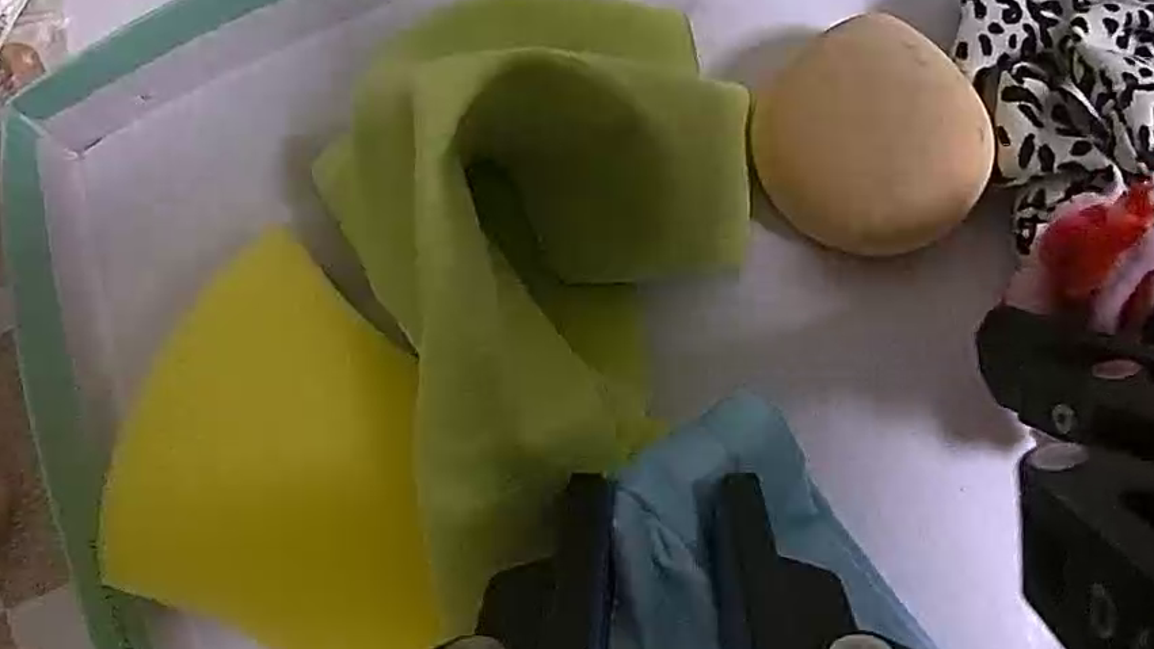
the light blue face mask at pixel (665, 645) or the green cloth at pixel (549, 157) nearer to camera The closer one is the light blue face mask.
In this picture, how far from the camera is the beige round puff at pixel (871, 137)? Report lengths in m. The depth is 0.159m.
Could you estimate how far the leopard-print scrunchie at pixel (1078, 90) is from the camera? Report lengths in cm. Around 15.7cm.
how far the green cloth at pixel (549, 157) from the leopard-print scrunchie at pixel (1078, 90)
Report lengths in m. roughly 0.111m
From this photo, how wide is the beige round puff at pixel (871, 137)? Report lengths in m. It's about 0.049m across.
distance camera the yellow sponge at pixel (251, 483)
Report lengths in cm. The yellow sponge at pixel (251, 483) sits about 12.6cm away.
